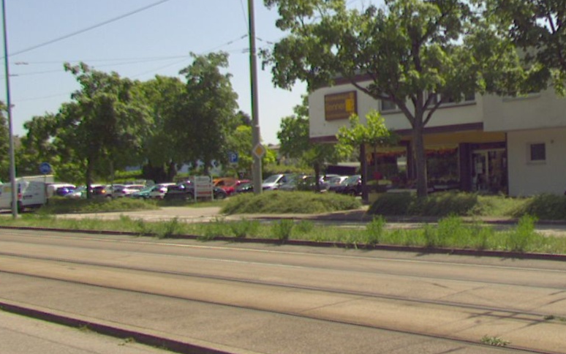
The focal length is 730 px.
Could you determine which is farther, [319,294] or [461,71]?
[461,71]

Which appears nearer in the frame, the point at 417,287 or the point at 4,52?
the point at 417,287

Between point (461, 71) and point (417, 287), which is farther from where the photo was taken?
point (461, 71)

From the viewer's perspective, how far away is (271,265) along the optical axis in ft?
44.0

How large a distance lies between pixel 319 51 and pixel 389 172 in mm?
15767

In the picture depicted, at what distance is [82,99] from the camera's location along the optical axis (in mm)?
49332

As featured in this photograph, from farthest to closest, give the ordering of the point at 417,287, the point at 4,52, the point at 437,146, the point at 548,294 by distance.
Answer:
the point at 437,146 → the point at 4,52 → the point at 417,287 → the point at 548,294

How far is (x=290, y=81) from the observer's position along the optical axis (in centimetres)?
2950

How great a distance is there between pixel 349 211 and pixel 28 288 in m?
20.4

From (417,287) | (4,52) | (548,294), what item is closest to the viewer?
(548,294)

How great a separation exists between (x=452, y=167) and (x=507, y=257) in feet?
103

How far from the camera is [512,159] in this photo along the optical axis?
110 feet

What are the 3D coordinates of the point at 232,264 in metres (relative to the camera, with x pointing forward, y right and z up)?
(13.83, -0.87, -1.57)

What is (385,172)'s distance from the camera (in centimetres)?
4147

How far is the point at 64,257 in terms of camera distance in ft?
56.4

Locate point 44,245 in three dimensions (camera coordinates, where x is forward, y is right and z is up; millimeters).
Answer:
(21017, -6290, -1810)

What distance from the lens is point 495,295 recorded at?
859 cm

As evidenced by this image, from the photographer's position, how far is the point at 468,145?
36.0 meters

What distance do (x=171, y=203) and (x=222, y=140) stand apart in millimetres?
5258

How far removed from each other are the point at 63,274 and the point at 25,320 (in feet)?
13.8

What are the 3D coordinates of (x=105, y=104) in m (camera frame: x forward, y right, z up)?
(45.10, -10.15, 4.15)

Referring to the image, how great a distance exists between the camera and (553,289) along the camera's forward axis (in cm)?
886

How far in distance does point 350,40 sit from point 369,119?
30.2ft
